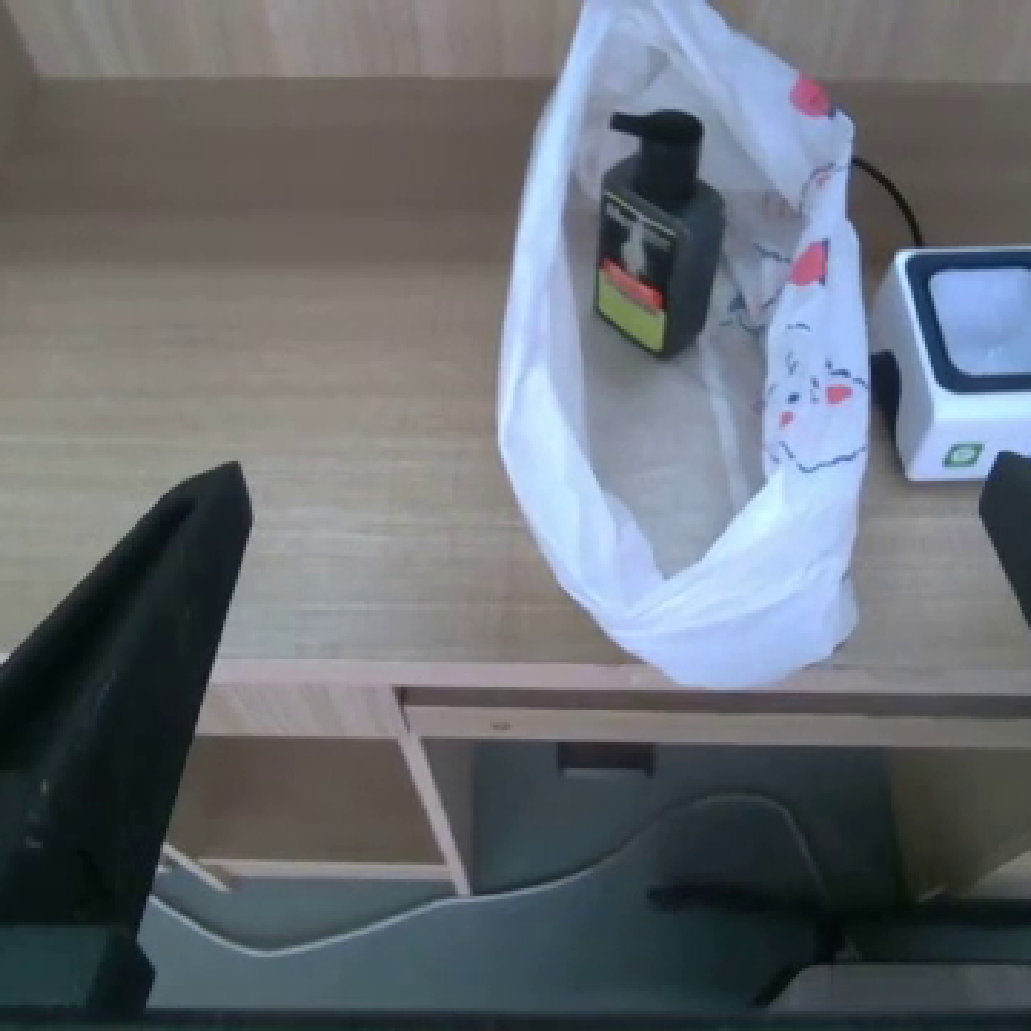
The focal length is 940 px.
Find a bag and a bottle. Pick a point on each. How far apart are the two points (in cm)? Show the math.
Bag: at (685, 459), depth ≈ 50.6 cm
Bottle: at (660, 204), depth ≈ 46.8 cm
Gap across the image ≈ 12.6 cm
Depth gap = 50.6 - 46.8 = 3.8 cm
Straight-line distance = sqrt(gap across the image^2 + depth gap^2) = sqrt(12.6^2 + 3.8^2) = 13.2 cm
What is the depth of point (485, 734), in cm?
55.9
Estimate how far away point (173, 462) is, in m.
0.50
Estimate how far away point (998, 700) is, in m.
0.51
